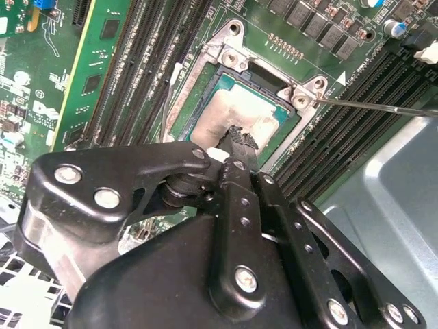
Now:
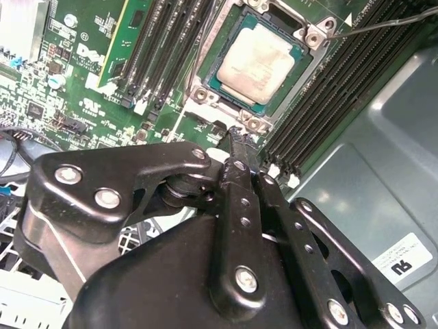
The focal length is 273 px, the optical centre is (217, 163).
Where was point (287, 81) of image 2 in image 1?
[272, 141]
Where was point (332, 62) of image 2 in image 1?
[322, 123]
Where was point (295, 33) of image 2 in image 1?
[279, 92]
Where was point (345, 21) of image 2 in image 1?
[337, 80]
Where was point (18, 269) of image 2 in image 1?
out of view
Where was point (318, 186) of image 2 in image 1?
hidden
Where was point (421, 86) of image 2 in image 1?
[424, 155]
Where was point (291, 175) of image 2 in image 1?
hidden
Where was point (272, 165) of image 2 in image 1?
hidden
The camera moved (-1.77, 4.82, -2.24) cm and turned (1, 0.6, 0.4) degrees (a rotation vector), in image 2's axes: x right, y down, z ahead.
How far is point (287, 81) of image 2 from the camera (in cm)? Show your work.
Same point in image 1: (272, 141)
Lens distortion: small
With the camera's turn undone = (272, 141) rotated by (-1, -0.6, -0.4) degrees = (269, 145)
Parallax in y = 145 - 81 = 64 px
Pixels from centre = 145 - 163 = -18 px
Depth = (focal length * move down - pixels from centre * move ahead) / parallax = (273 * 4.82 - (-18) * (-2.24)) / 64 = (1315.86 - 40.32) / 64 = 1275.54 / 64 = 19.9 cm
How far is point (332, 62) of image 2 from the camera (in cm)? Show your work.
Same point in image 1: (322, 123)
Lens distortion: small
With the camera's turn undone = (322, 123) rotated by (-1, -0.6, -0.4) degrees = (318, 127)
Parallax in y = 127 - 62 = 65 px
Pixels from centre = 127 - 163 = -36 px
Depth = (focal length * move down - pixels from centre * move ahead) / parallax = (273 * 4.82 - (-36) * (-2.24)) / 65 = (1315.86 - 80.64) / 65 = 1235.22 / 65 = 19.0 cm
